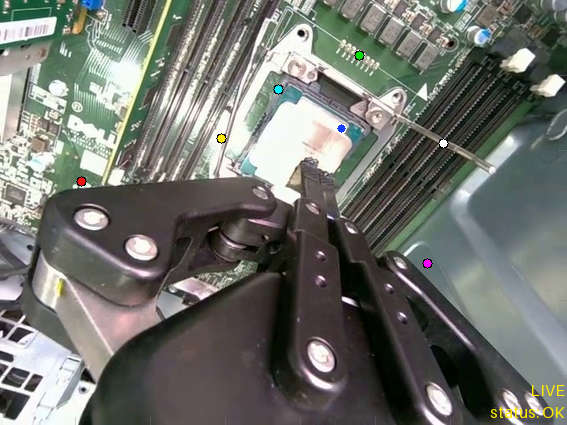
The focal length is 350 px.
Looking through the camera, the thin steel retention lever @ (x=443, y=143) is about 7.2 inches away.
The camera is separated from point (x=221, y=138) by 7.3 inches.
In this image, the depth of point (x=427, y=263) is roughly 7.8 inches.
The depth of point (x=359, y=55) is 6.5 inches.
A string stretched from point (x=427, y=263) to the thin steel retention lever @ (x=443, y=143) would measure 2.6 inches.
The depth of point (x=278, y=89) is 6.7 inches.
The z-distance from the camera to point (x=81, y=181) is 8.0 inches.
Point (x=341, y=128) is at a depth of 7.0 inches.
